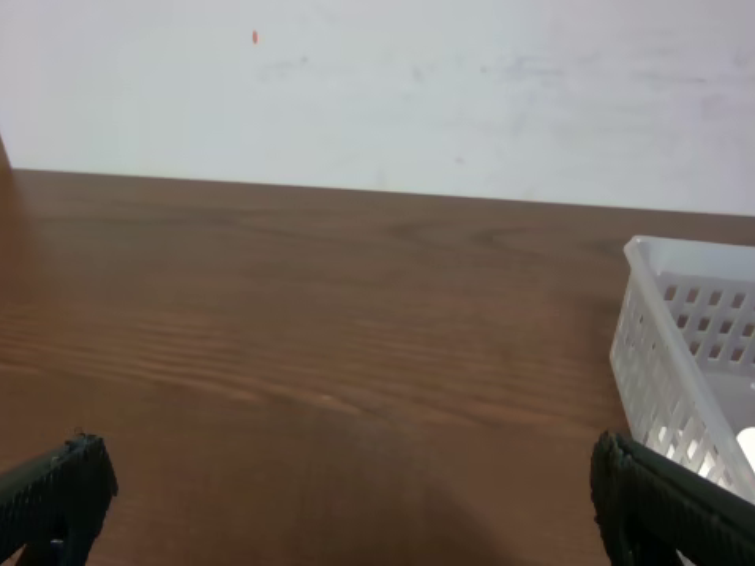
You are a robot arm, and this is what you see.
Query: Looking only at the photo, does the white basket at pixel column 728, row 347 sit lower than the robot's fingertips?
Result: No
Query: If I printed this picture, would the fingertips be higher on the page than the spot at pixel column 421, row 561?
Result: Yes
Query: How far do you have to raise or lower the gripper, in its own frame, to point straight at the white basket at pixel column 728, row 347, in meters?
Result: 0.116 m down
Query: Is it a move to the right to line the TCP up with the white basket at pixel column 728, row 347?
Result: Yes
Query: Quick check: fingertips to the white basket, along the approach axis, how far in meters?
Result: 0.216 m
